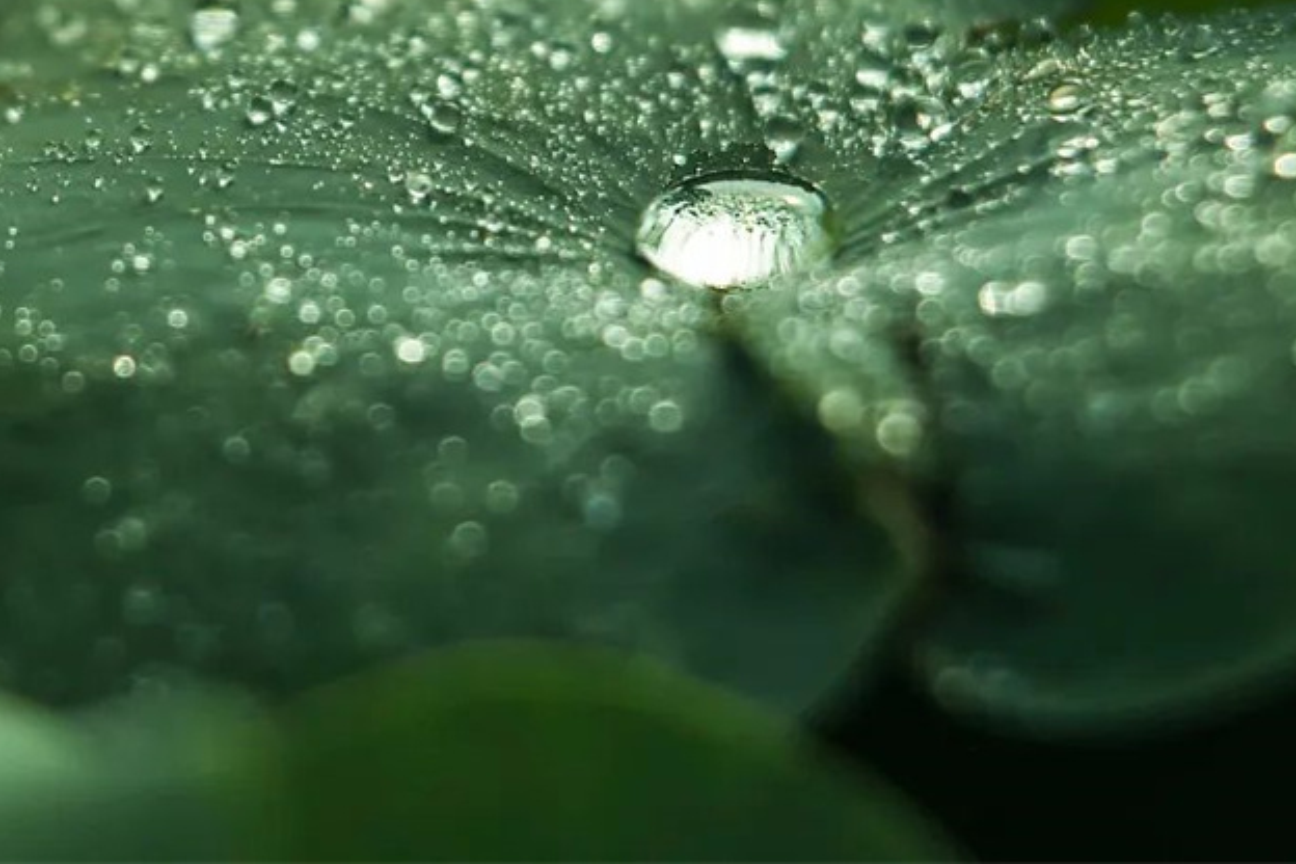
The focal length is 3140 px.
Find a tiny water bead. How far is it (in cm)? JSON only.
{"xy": [734, 229], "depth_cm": 29.6}
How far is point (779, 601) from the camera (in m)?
0.237
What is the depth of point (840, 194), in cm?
30.0
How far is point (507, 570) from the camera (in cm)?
24.0
